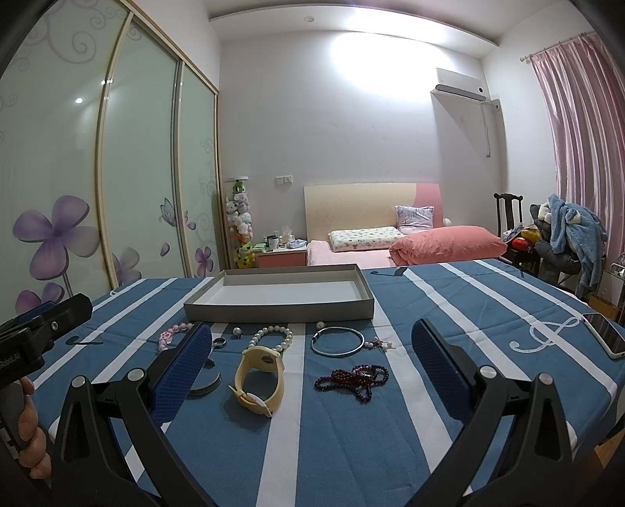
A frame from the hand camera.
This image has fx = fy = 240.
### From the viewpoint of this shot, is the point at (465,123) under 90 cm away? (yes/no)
No

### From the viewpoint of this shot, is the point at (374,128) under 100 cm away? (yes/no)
No

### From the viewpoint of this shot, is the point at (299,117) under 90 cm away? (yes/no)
No

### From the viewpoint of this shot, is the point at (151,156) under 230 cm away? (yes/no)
Yes

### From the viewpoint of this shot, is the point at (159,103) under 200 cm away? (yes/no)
Yes

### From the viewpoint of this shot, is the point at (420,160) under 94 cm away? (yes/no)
No

